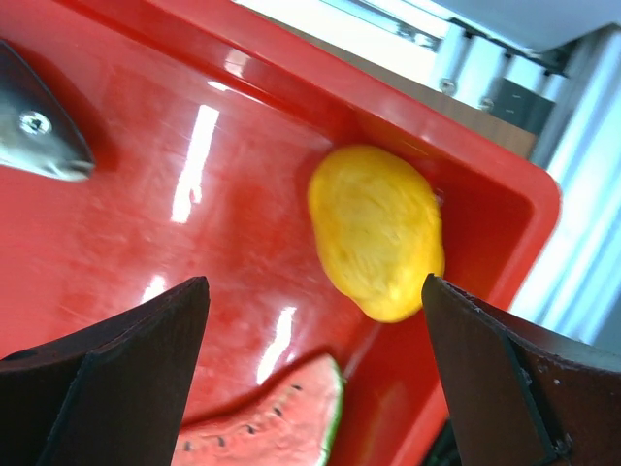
1. 9 cm forward along the gripper axis — would that still leave it short of the silver fish at (x=42, y=143)?
nope
2. What lateral offset do the fingertips have to make up to be aligned with the silver fish at (x=42, y=143) in cm? A rough figure will do.
left: 12 cm
3. which way to nudge the arm for the yellow lemon at (x=374, y=209), left or right
right
4. how far is the yellow lemon at (x=374, y=209) in front of gripper along the direction its pointing
Use cm. A rough figure will do.
4 cm
